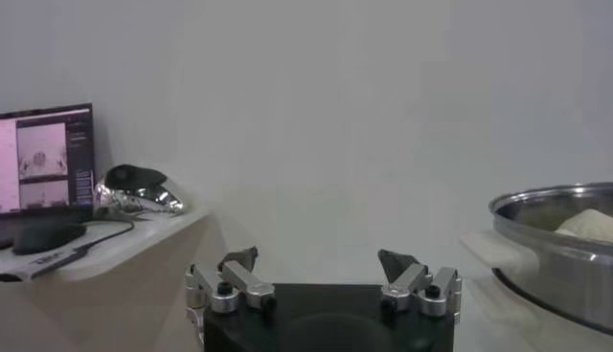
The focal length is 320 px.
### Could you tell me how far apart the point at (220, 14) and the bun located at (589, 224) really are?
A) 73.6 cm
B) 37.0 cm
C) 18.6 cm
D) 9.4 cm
A

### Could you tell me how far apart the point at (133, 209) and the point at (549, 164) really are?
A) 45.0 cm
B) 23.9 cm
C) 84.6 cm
C

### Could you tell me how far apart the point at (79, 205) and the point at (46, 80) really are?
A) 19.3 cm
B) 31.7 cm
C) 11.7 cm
B

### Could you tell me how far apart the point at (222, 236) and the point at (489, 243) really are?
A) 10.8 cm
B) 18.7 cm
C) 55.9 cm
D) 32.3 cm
C

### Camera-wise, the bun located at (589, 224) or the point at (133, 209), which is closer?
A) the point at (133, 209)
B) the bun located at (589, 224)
B

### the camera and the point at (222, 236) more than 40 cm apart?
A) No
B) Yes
B

